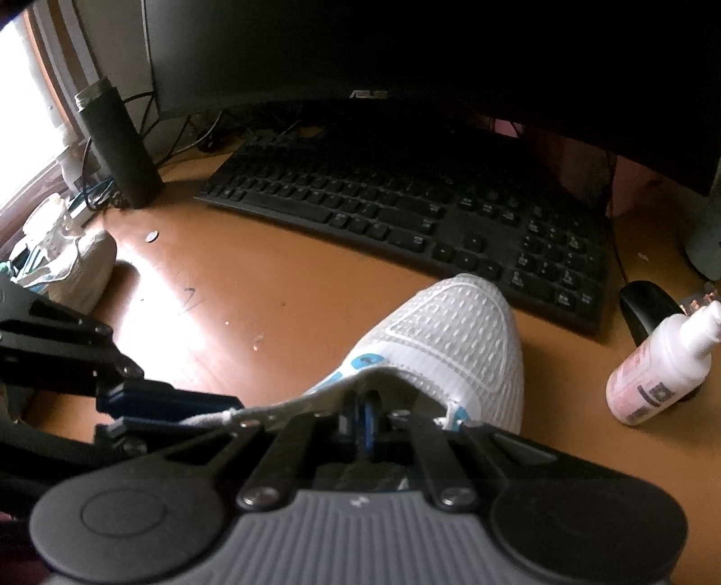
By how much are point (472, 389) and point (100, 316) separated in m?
0.369

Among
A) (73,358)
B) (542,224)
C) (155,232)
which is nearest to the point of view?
(73,358)

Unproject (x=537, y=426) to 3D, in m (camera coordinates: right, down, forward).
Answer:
(0.111, 0.068, 0.183)

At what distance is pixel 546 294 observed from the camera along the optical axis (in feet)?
0.704

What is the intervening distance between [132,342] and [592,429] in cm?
37.9

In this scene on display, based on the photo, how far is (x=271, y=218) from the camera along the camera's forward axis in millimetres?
304

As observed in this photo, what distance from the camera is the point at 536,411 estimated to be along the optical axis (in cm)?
18.8

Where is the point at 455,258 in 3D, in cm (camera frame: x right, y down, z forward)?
(7.1, -4.5, 24.4)

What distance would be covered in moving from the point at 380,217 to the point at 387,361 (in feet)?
0.528

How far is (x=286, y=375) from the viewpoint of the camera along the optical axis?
228mm

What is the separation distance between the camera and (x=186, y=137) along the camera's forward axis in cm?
44.8

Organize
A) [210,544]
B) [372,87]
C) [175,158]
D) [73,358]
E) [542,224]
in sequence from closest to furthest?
[210,544], [73,358], [372,87], [542,224], [175,158]

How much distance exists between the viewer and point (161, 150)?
1.536 feet

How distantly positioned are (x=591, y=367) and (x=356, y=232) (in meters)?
0.211

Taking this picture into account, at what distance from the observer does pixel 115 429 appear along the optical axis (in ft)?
0.254

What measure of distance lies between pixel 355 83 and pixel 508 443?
252 millimetres

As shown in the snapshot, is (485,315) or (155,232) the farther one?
(155,232)

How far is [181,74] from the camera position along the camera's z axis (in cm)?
24.9

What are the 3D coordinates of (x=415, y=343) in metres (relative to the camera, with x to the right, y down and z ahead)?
(0.026, 0.012, 0.156)

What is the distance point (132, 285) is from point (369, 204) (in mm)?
267

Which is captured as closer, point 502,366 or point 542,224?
point 502,366

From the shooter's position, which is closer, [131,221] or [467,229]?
[467,229]

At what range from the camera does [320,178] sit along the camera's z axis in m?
0.310
